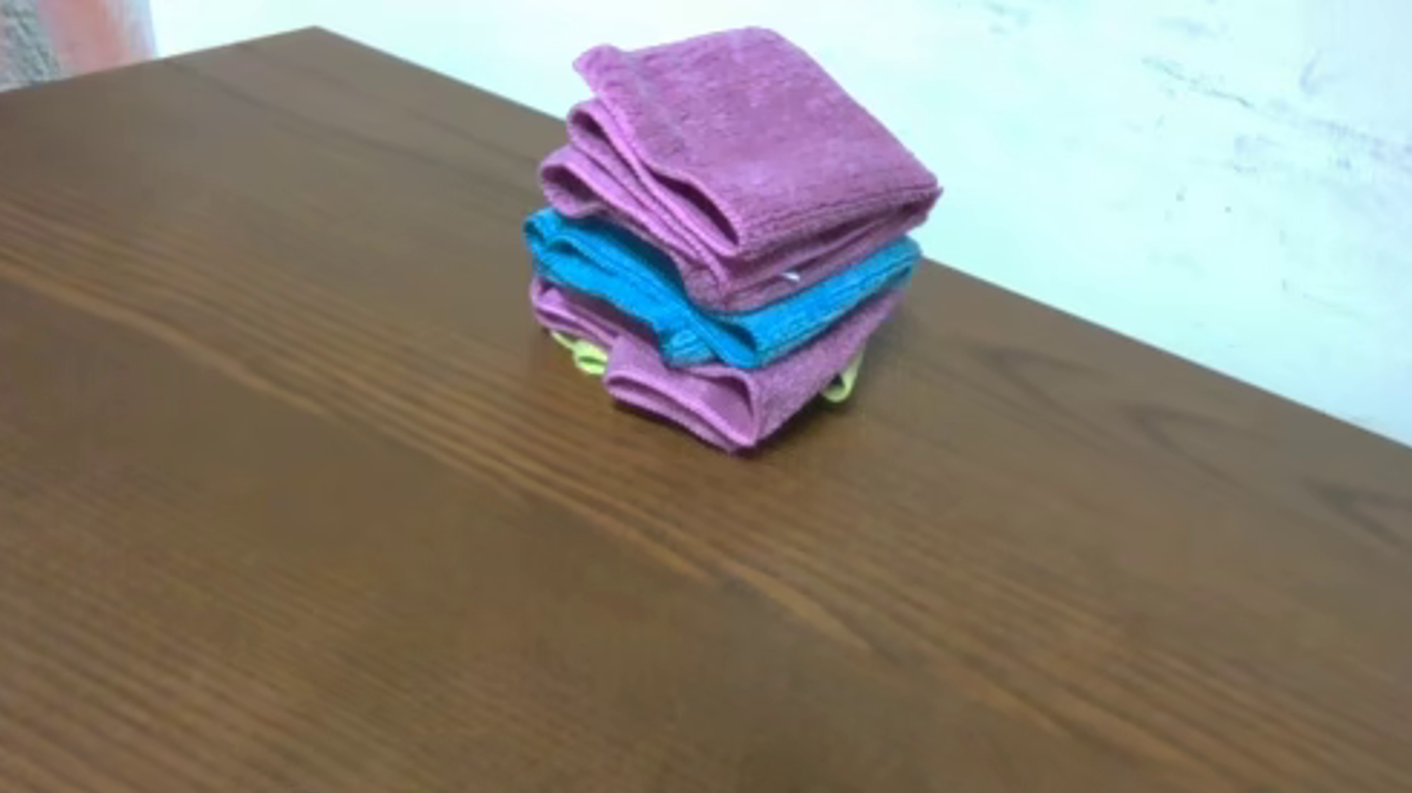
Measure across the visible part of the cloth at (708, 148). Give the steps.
True size ≈ 13.7 cm
Opposite edges: (577, 61), (868, 255)
Size in the image = √((868 - 577)² + (255 - 61)²) = 350 px
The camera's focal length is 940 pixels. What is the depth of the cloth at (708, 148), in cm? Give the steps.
Distance = focal length × true size / size in the image = 940 × 13.7 / 350 = 36.8 cm
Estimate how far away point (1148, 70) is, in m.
0.533
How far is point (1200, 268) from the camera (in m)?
0.577
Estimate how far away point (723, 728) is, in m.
0.291
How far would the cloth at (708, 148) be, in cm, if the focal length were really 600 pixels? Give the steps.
Distance = focal length × true size / size in the image = 600 × 13.7 / 350 = 23.5 cm
